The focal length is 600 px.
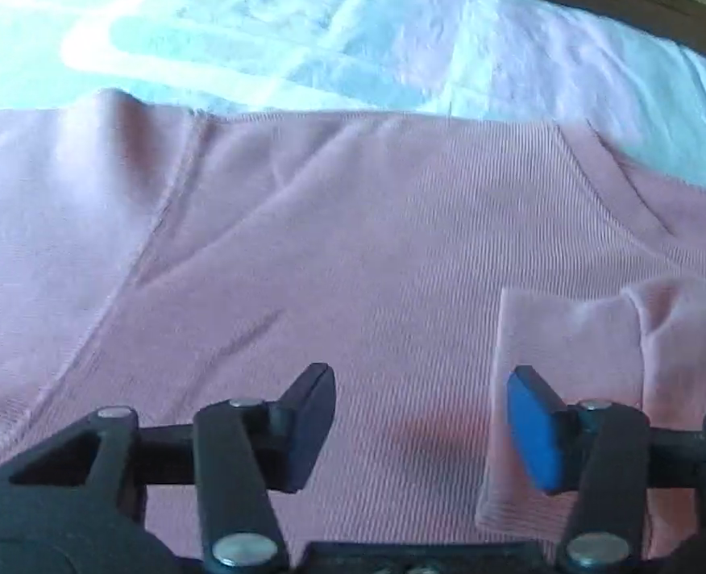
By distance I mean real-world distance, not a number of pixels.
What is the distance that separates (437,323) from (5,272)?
167 millimetres

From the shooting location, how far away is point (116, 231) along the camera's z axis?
0.222 m

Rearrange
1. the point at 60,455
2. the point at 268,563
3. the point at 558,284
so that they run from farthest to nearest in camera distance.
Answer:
the point at 558,284
the point at 60,455
the point at 268,563

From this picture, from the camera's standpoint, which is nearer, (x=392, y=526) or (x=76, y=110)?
(x=392, y=526)

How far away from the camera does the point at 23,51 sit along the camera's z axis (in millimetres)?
304

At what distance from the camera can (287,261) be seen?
22.2 cm

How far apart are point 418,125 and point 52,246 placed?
0.569 ft

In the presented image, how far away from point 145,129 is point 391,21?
184 millimetres

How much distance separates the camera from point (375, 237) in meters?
0.233

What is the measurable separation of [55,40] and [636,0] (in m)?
1.606

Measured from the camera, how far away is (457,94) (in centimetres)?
31.1

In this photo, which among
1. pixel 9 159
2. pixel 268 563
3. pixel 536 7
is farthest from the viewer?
pixel 536 7

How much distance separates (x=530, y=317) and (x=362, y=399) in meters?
0.068

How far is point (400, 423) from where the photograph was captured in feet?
0.604

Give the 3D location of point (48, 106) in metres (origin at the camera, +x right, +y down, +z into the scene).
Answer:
(-0.162, -0.090, 0.276)

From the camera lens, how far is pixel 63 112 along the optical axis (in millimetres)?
268

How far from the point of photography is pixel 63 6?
339mm

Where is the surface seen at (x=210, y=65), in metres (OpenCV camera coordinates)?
(-0.080, -0.118, 0.306)

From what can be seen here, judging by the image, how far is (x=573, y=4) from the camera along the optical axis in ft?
4.284

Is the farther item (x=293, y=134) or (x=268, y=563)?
(x=293, y=134)

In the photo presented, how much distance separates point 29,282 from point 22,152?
86mm

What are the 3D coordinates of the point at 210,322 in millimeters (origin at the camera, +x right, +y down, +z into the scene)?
(-49, 12, 202)

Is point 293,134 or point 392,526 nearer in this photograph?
point 392,526
